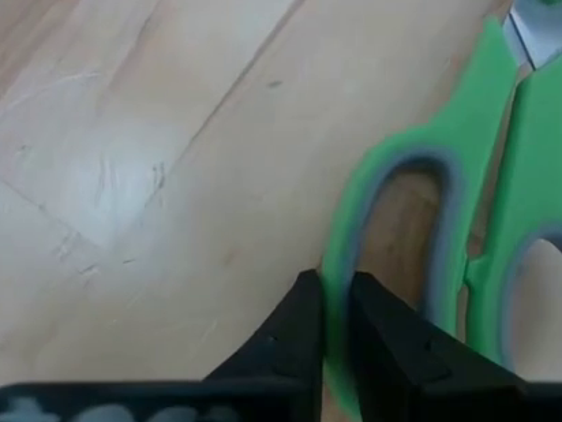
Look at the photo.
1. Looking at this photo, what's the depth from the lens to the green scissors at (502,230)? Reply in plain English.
It's 9.8 cm away.
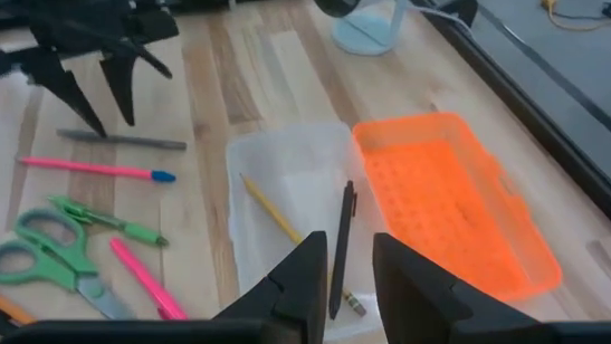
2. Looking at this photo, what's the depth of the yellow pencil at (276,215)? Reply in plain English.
It's 35.7 cm away.
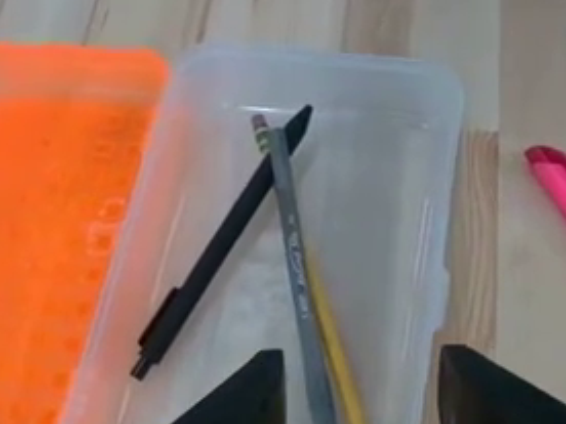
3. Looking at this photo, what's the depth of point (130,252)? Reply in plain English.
It's 28.4 cm away.
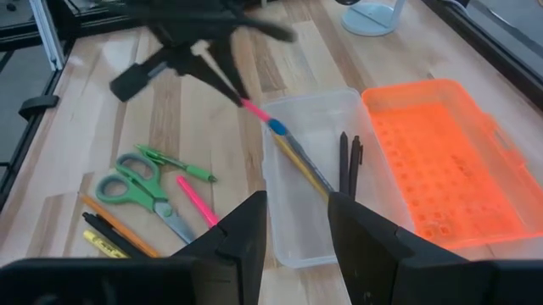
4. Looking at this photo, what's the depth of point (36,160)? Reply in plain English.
It's 39.6 cm away.
